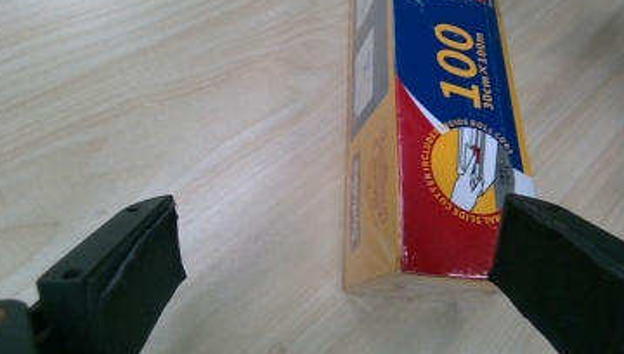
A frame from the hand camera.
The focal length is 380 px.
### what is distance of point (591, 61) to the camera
approx. 25.7 centimeters

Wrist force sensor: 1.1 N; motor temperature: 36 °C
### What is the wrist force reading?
1.1 N

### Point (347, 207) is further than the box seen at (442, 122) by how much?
approx. 3.2 centimeters

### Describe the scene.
A long cardboard box with blue, red and yellow printing lies on a pale wood-grain surface. Two black gripper fingers reach in from the lower left and lower right, with the right one overlapping the box's edge.

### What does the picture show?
It shows a robot gripper's black fingers near a colorful printed box on a light wood-grain surface.

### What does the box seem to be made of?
It seems to be made of printed cardboard.

